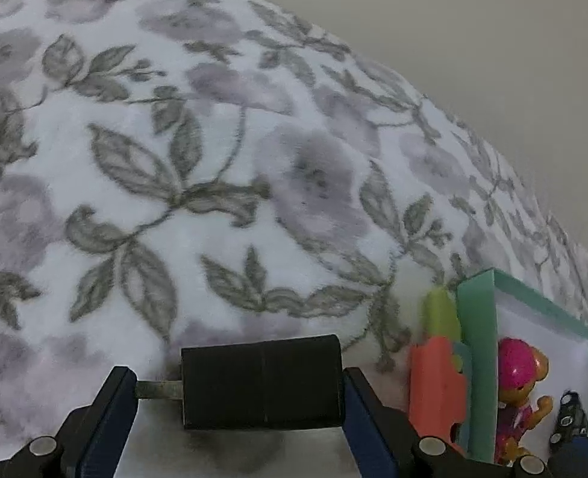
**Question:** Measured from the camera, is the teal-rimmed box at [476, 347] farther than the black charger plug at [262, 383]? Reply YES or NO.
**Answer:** YES.

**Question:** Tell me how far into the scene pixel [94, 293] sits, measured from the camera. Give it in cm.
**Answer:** Around 13 cm.

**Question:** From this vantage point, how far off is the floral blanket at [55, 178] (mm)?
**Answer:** Around 140 mm.

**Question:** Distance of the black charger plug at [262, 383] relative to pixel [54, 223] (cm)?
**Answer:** Around 11 cm.

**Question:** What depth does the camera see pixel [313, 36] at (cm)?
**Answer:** Around 29 cm.

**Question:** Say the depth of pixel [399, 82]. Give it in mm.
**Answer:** Around 319 mm.

